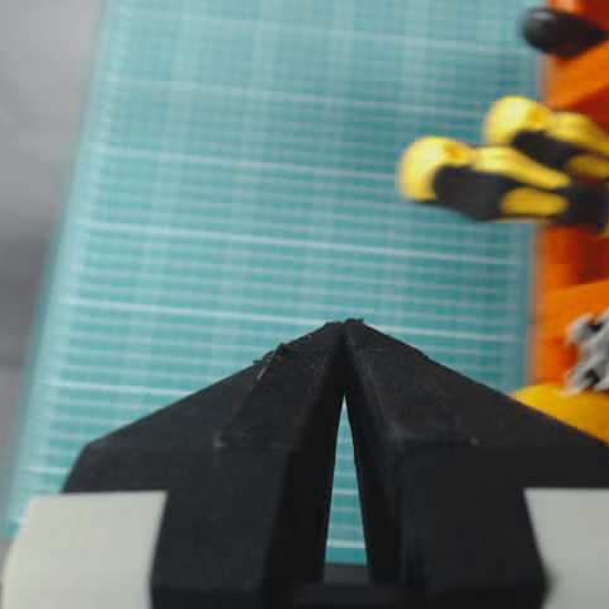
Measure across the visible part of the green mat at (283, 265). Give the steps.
Physical span ≈ 28.5 cm
Opposite edges: (52, 259), (529, 272)
Span in pixels = √((529 - 52)² + (272 - 259)²) = 477 px
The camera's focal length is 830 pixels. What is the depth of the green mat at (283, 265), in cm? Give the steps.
Distance = focal length × physical span / span in pixels = 830 × 28.5 / 477 = 49.6 cm
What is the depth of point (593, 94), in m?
0.33
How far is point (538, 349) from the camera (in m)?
0.33
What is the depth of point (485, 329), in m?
0.49
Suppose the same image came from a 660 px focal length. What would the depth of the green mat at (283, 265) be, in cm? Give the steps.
Distance = focal length × physical span / span in pixels = 660 × 28.5 / 477 = 39.4 cm
